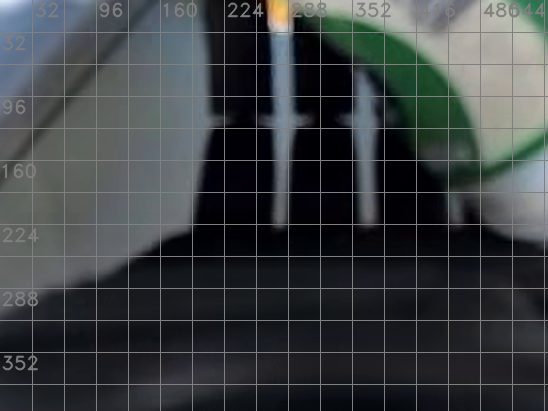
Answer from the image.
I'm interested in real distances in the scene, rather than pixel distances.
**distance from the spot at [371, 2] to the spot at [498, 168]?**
Approx. 3.0 centimeters.

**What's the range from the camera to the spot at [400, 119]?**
Approx. 8.6 centimeters.

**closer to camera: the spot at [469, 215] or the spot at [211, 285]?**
The spot at [211, 285].

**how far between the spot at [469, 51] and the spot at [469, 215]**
Approx. 3.0 centimeters.

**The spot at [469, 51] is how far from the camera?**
Approx. 7.5 centimeters.

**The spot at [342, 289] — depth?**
Approx. 6.9 centimeters.

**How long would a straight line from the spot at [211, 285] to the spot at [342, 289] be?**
Approx. 1.5 centimeters.

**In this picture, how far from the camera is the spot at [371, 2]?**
Approx. 7.5 centimeters.

